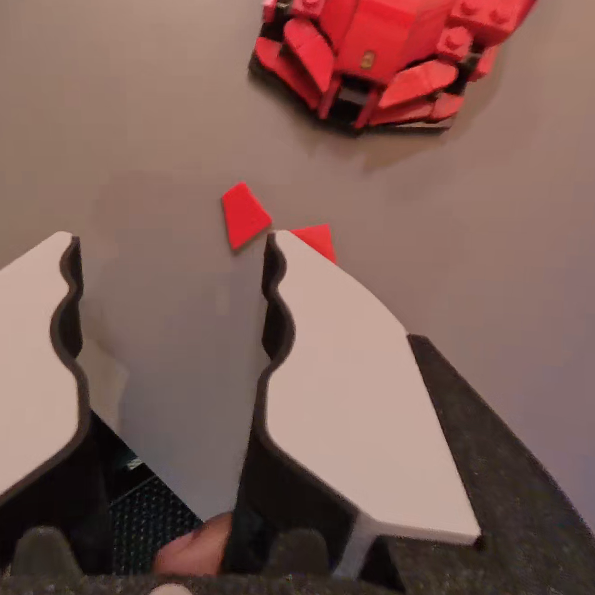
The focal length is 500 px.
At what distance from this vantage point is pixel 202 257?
159 mm

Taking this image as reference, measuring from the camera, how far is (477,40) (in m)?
0.150

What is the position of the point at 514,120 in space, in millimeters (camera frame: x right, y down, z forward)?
(63, -55, 170)

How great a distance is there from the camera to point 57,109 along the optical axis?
0.149 meters

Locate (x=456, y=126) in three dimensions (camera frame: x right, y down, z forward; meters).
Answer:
(0.046, -0.054, 0.168)

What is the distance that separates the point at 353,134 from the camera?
0.537 ft

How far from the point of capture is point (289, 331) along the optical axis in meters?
0.096

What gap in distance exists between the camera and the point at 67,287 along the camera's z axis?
95mm

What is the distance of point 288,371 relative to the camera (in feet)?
0.284

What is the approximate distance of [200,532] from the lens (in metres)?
0.159

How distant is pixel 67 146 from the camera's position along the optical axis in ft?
0.494

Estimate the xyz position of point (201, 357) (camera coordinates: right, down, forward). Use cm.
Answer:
(-3.2, 1.9, 16.0)
